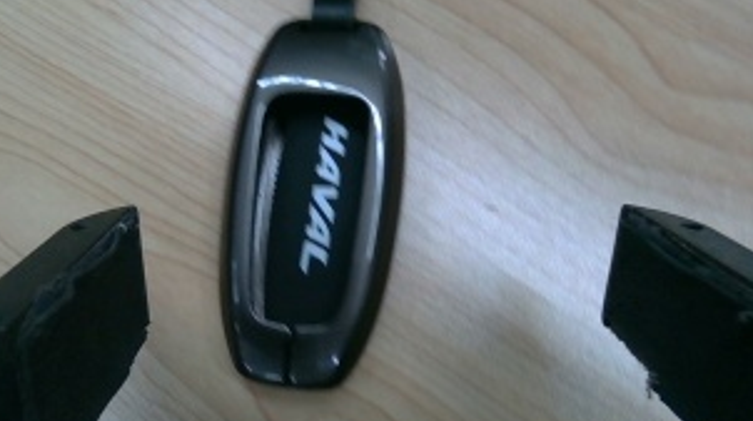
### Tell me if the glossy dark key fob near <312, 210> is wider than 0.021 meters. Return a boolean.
True

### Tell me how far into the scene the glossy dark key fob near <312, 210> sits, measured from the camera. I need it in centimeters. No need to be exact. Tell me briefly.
Measured from the camera, the glossy dark key fob near <312, 210> is 13 centimeters away.

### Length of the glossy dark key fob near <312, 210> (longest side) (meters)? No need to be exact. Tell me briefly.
End to end, the glossy dark key fob near <312, 210> spans about 0.09 meters.

